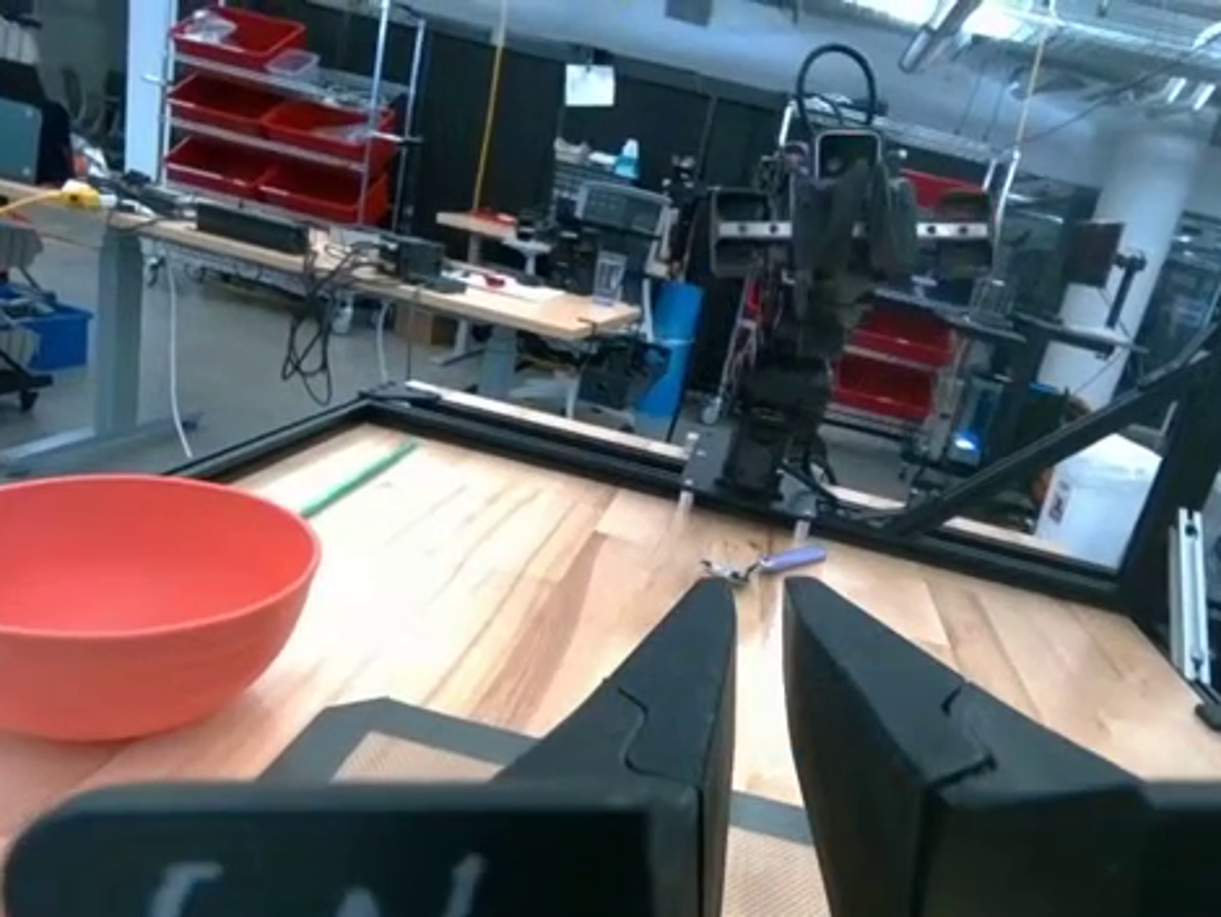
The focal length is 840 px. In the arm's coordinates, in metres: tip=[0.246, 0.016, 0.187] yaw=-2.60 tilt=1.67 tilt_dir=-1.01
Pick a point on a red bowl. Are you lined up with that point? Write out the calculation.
Red bowl: at (94, 596)
Spot straight below the gripper: below the picture
Gap right in the picture ≈ -0.255 m
Gap up in the picture ≈ 0.264 m
Picture right, in the arm's axes = (cos(yaw), sin(yaw)) = (cos(-2.60), sin(-2.60)) = (-0.857, -0.516)
Picture up, in the arm's axes = (-sin(yaw), cos(yaw)) = (0.516, -0.857)
Move = gap right · picture right + gap up · picture up = -0.255 · (-0.857, -0.516) + 0.264 · (0.516, -0.857) = (0.355, -0.095) m
Goal = tip + move = (0.246, 0.016) + (0.355, -0.095) = (0.601, -0.079) m
Distance to move = √(0.355² + (-0.095)²) = 0.367 m
Lined up (within 0.02 m)? 0.367 ≥ 0.02, so no
